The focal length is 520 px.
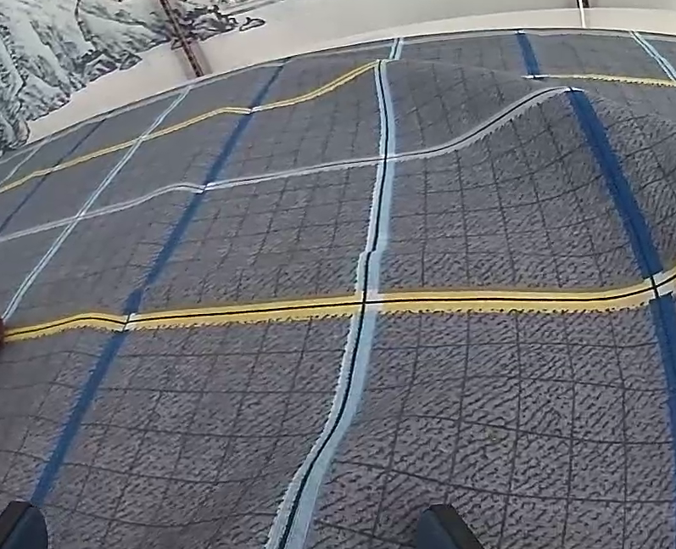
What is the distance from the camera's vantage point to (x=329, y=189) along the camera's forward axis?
256 millimetres

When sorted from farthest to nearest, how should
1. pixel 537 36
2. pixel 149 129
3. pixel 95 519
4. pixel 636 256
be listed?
pixel 149 129 > pixel 537 36 > pixel 636 256 > pixel 95 519

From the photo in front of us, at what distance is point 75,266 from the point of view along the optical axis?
269mm

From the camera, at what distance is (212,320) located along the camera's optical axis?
0.659 feet

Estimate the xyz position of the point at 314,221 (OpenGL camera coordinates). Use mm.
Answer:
(-10, 24, -236)

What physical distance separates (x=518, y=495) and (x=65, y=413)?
0.165 meters

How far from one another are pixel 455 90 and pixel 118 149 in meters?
0.277

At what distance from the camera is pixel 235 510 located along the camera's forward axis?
0.439 feet

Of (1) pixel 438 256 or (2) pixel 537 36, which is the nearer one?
(1) pixel 438 256

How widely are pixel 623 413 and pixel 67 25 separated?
2.362 feet

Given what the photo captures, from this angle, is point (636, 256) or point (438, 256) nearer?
point (636, 256)

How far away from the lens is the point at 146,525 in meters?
0.135

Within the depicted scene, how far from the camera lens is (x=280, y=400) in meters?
0.163

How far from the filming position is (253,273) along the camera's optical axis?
0.714ft

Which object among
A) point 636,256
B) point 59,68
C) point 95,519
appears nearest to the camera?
point 95,519

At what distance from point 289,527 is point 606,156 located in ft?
0.603

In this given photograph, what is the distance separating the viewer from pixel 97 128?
1.608 ft

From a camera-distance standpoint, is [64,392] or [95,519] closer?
[95,519]

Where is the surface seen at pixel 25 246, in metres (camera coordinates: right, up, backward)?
(-0.212, 0.026, -0.316)

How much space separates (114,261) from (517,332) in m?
0.201

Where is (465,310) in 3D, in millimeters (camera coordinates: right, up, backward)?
(43, -11, -175)

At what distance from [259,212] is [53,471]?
0.153 metres

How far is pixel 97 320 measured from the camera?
22.1 cm
